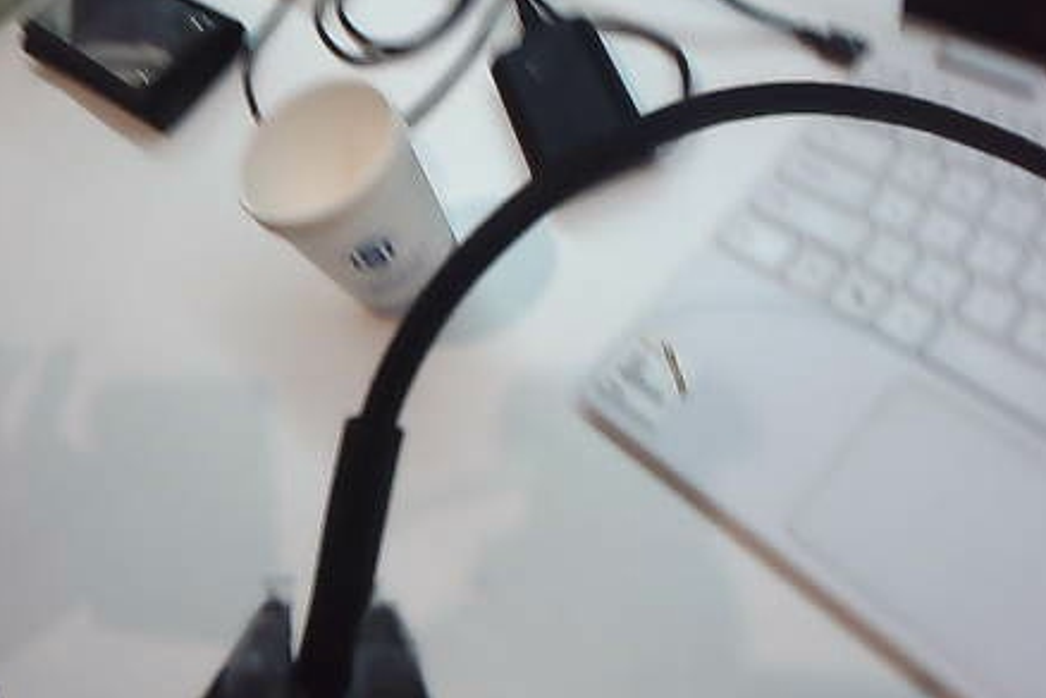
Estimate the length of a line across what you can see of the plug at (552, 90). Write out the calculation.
Actual span: about 5.3 cm
Opposite edges: (509, 113), (610, 60)
Span in the image = sqrt((610 - 509)^2 + (113 - 60)^2) = 114 px
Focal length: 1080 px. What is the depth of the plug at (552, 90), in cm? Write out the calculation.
Depth = focal length * actual span / span in the image = 1080 * 5.3 / 114 = 50.2 cm
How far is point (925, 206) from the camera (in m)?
0.407
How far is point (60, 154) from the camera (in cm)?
67.5
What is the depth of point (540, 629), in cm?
38.5
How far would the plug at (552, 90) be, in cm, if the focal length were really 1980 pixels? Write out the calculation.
Depth = focal length * actual span / span in the image = 1980 * 5.3 / 114 = 92.1 cm
